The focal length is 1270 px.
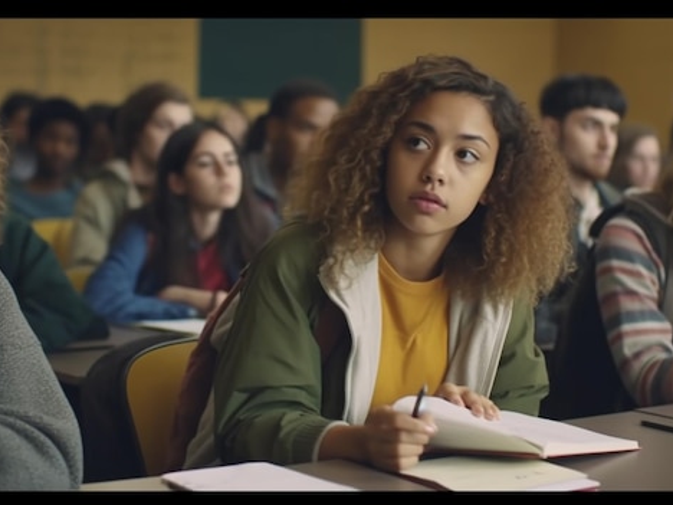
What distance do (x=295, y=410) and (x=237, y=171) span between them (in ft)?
7.26

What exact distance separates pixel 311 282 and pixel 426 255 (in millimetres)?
242

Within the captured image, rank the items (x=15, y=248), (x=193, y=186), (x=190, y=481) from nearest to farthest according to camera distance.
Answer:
(x=190, y=481), (x=15, y=248), (x=193, y=186)

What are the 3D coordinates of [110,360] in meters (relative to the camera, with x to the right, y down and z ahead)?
(-0.41, 0.19, 2.26)

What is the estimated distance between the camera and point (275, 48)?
998 centimetres

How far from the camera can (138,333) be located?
339 cm

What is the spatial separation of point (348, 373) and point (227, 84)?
794 centimetres

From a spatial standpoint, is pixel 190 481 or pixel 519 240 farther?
pixel 519 240

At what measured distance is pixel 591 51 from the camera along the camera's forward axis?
34.9ft

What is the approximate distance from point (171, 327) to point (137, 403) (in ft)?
3.90

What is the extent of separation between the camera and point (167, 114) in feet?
17.8

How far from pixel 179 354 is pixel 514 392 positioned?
62cm

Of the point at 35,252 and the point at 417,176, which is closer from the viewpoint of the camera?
the point at 417,176

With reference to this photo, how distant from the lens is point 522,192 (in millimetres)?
2315

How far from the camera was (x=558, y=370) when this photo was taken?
2.89 m

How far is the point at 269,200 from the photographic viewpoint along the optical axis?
5.18 metres

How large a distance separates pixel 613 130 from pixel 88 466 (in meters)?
3.04

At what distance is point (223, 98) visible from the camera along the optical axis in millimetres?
9866

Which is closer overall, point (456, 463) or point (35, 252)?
point (456, 463)

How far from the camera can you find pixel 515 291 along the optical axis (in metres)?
2.27

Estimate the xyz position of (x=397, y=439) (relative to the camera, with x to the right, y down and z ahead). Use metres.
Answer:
(0.08, 0.26, 1.74)

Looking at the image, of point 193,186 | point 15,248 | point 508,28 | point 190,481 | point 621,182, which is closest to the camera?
point 190,481

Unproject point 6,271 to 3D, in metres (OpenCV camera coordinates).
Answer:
(-0.82, 0.05, 3.12)
